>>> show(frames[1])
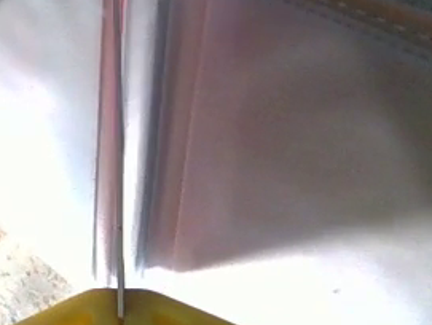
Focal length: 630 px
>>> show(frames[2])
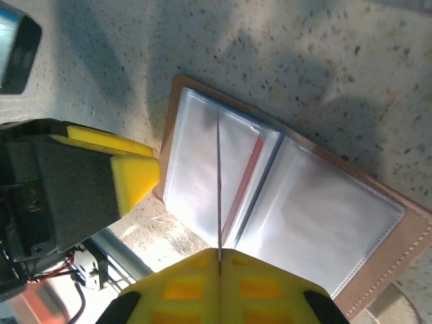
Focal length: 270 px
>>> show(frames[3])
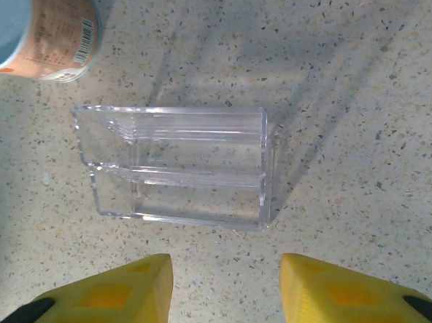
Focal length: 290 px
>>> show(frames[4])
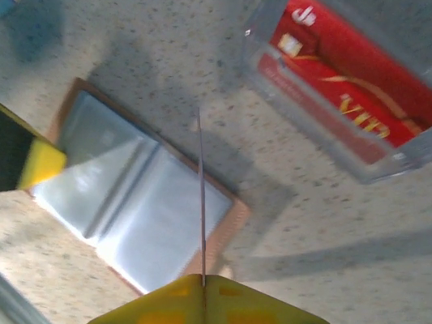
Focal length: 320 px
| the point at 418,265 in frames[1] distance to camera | 11.1 cm |
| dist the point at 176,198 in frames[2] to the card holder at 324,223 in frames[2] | 10.5 cm |
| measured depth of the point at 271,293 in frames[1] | 13.2 cm |
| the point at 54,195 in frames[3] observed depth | 24.0 cm |
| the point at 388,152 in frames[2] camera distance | 11.5 cm |
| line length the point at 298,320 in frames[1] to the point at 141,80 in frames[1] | 5.7 cm |
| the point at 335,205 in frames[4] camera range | 19.5 cm |
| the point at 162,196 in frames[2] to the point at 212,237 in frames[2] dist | 6.1 cm |
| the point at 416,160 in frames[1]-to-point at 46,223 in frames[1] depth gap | 6.2 cm |
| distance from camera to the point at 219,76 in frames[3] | 19.4 cm |
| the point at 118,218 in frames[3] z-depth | 22.9 cm |
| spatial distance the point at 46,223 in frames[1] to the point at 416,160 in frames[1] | 9.9 cm |
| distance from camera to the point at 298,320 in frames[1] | 13.1 cm |
